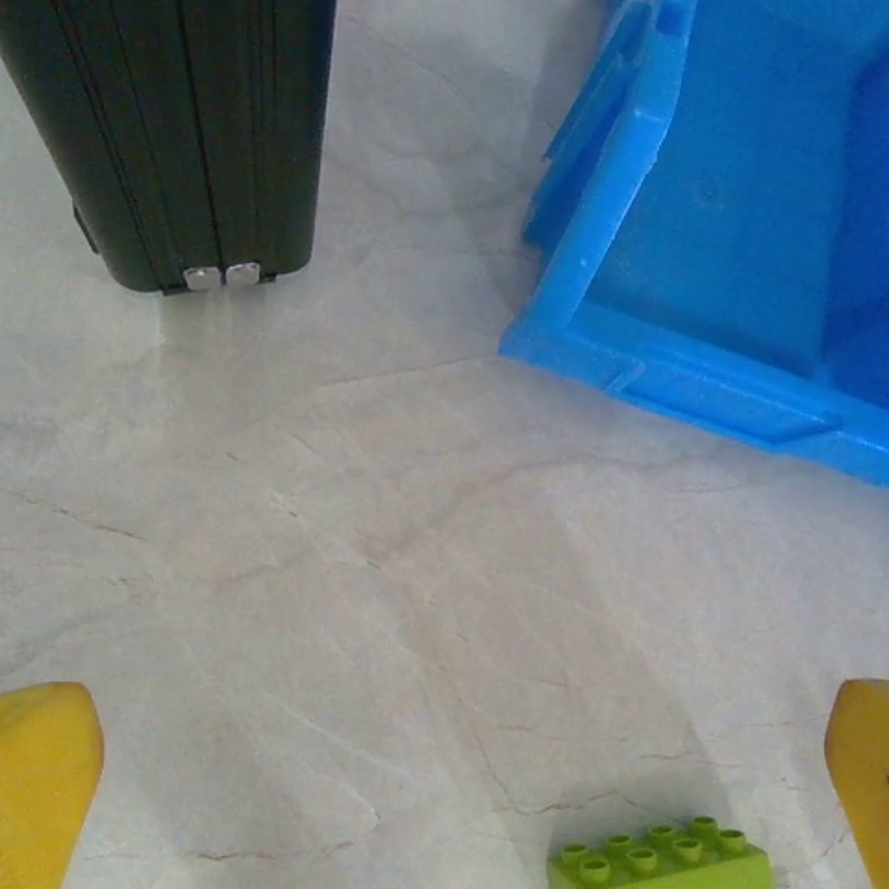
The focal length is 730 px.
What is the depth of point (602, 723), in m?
0.256
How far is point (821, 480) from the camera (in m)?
0.298
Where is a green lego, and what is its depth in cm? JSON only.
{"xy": [702, 856], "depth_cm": 22.9}
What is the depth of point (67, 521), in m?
0.228
